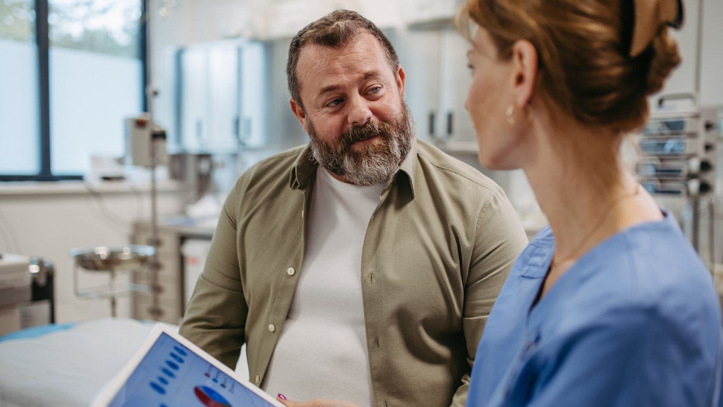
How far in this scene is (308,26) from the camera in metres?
1.36

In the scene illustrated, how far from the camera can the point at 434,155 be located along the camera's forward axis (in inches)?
54.7

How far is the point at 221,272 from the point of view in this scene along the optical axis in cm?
141

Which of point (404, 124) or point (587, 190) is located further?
point (404, 124)

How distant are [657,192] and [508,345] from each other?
8.06ft

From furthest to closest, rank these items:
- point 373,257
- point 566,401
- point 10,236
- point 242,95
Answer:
point 242,95, point 10,236, point 373,257, point 566,401

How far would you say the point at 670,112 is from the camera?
2.79m

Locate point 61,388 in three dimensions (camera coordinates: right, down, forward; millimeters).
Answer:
(-815, 500, 1541)

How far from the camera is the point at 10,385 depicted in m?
1.58

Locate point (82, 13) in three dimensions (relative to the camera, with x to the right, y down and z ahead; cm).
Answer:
(-194, -132, 396)

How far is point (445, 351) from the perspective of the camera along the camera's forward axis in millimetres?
1215

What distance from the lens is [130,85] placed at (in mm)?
4344

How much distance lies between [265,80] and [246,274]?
8.98 feet

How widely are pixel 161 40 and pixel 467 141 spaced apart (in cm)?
262

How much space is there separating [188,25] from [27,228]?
2133mm

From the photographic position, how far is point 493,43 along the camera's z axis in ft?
2.37

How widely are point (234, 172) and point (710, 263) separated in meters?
3.24

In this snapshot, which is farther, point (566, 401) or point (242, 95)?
point (242, 95)

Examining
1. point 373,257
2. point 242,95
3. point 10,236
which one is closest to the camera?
point 373,257

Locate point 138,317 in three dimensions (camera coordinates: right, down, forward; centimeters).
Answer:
(-157, 80, 402)

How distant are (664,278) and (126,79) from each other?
4400 mm

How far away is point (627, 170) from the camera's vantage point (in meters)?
0.71

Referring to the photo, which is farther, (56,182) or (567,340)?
(56,182)
